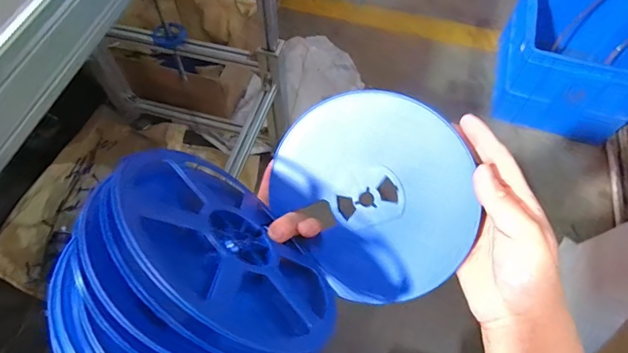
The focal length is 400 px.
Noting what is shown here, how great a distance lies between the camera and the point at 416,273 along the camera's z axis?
0.327 m

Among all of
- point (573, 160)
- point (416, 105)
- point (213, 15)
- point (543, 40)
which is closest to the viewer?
point (416, 105)

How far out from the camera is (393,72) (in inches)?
80.53

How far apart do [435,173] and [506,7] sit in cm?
202.2

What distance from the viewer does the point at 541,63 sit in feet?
4.853

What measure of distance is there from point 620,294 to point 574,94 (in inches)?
32.53

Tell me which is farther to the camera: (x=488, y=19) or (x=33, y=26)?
(x=488, y=19)

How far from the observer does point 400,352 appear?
1.326 m

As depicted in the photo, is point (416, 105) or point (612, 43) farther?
point (612, 43)

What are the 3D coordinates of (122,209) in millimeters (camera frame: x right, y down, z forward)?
(-118, 20, 250)

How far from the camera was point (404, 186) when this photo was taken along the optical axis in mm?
325

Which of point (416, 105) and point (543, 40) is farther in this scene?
point (543, 40)

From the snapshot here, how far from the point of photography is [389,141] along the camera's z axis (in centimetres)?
32.6

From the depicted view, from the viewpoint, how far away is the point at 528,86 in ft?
5.157

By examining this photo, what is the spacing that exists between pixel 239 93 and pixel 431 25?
991mm

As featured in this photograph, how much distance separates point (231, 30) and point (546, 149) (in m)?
1.381

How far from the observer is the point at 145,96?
1.583m

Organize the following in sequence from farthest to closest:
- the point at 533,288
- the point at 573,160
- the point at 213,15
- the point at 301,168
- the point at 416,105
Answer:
the point at 213,15
the point at 573,160
the point at 301,168
the point at 416,105
the point at 533,288

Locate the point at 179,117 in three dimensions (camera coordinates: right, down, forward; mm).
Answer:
(-543, -237, 1634)

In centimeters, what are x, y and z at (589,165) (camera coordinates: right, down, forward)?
(103.1, -4.1, 151.6)

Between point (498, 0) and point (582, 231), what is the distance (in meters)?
1.173

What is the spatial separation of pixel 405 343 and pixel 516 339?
1154mm

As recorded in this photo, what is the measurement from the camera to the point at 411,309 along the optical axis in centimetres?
134.7
